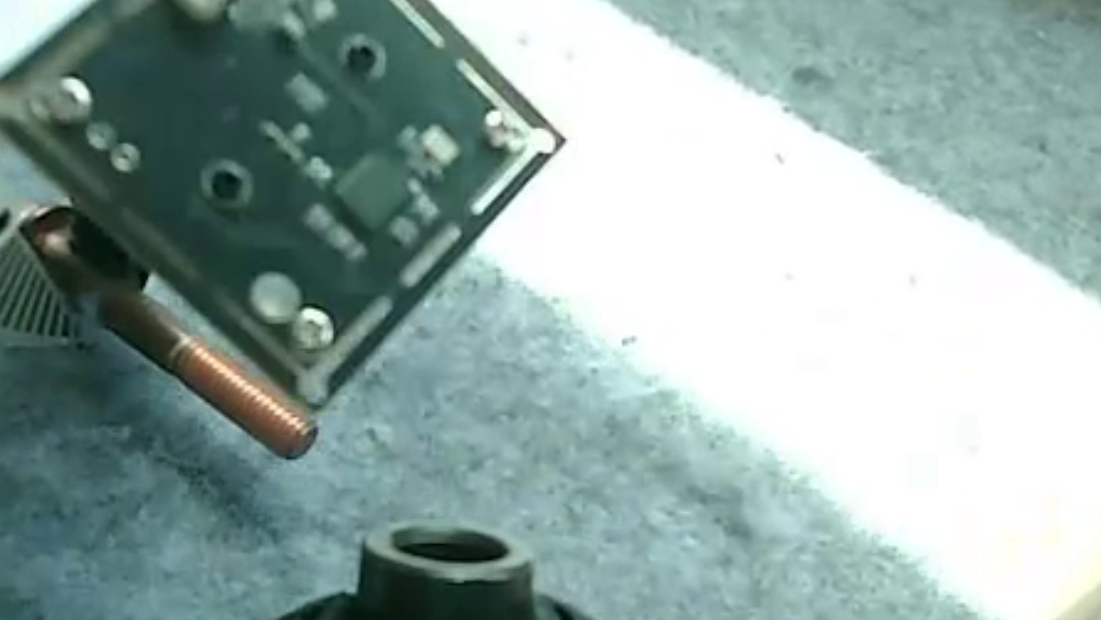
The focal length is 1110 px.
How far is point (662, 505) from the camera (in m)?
0.225
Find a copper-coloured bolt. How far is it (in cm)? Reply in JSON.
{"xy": [248, 401], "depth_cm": 20.0}
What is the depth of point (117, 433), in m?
0.217
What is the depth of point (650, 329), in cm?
24.5
